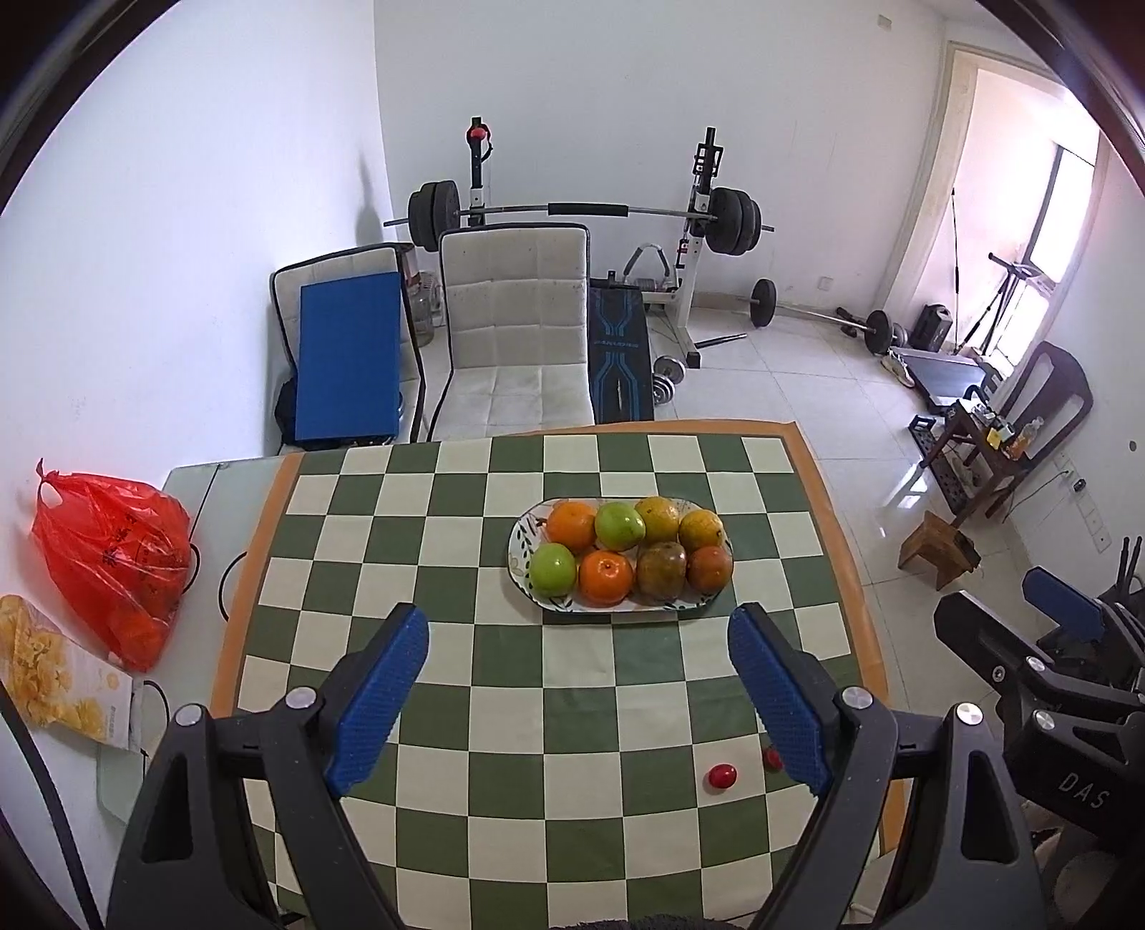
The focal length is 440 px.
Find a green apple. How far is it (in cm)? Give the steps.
Location: (617, 521)
Edge pixels: (595, 526), (645, 526)
Size in the image = 645 - 595 = 50 px
Physical size ~ 5.6 cm
Depth = focal length * physical size / size in the image = 440 * 5.6 / 50 = 49.3 cm
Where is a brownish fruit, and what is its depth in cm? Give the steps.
Location: (662, 566)
Edge pixels: (661, 542), (661, 600)
Size in the image = 600 - 542 = 58 px
Physical size ~ 6.5 cm
Depth = focal length * physical size / size in the image = 440 * 6.5 / 58 = 49.3 cm
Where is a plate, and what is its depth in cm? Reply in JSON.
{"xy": [527, 534], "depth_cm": 54.1}
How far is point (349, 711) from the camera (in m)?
0.072
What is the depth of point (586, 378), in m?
1.220
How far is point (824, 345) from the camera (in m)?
2.249
